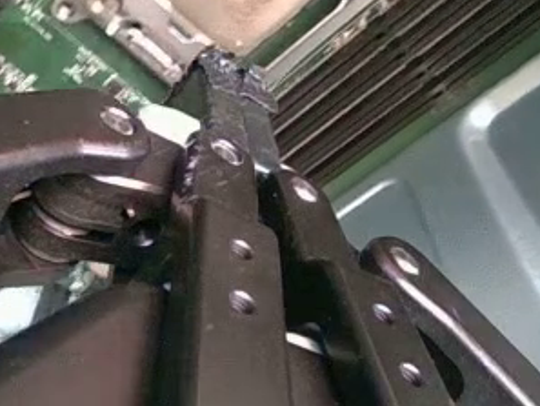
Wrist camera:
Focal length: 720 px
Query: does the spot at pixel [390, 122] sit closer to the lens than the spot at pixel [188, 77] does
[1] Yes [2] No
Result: 2
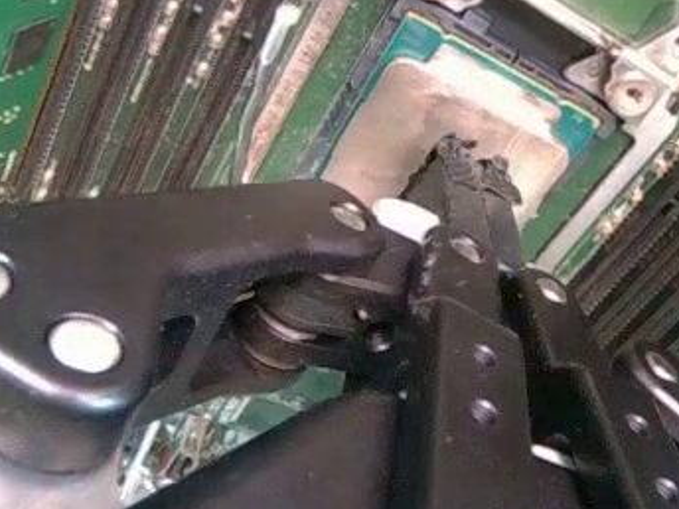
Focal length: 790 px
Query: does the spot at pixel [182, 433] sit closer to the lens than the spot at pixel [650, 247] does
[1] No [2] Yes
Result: 1
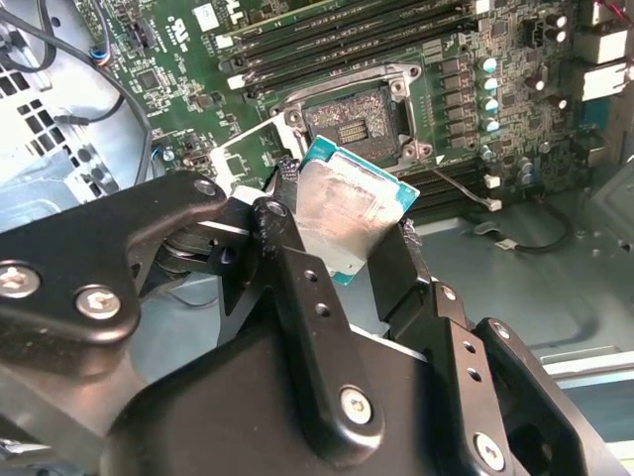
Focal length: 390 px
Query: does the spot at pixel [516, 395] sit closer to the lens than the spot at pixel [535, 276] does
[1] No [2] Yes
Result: 2
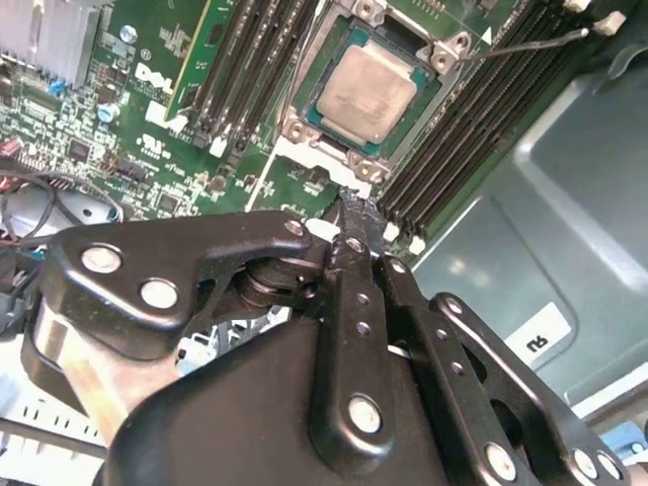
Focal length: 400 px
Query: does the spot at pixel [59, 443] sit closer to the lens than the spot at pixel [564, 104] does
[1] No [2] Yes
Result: 1
